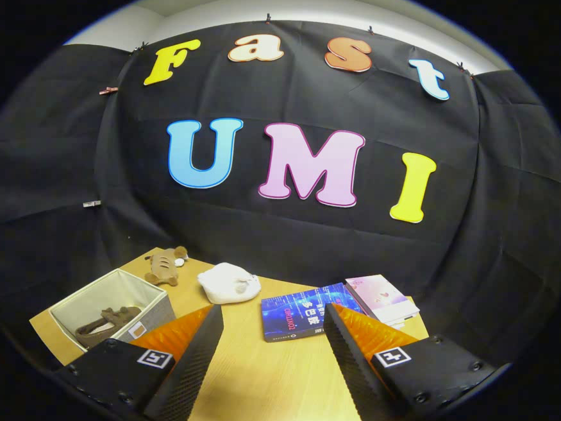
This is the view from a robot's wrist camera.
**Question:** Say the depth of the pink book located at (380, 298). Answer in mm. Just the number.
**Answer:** 527

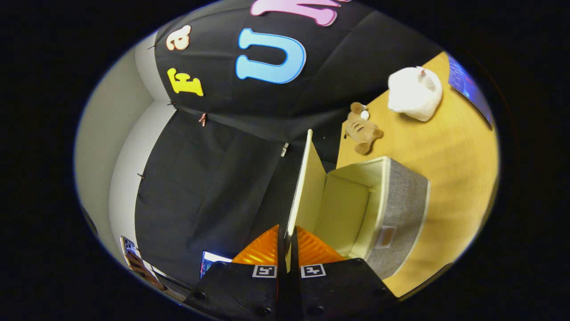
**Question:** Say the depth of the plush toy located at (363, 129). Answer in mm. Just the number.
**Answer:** 448

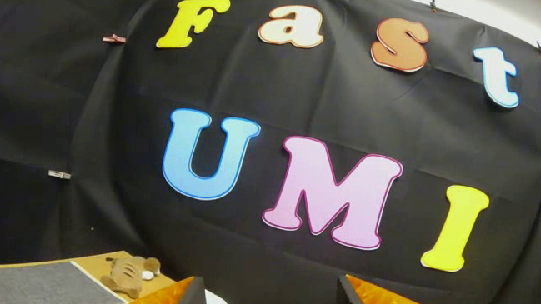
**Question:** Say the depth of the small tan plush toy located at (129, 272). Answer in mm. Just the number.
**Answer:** 647

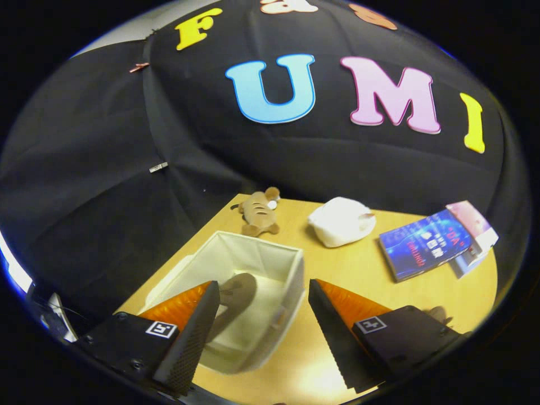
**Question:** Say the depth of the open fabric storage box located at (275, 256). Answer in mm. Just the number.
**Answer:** 340

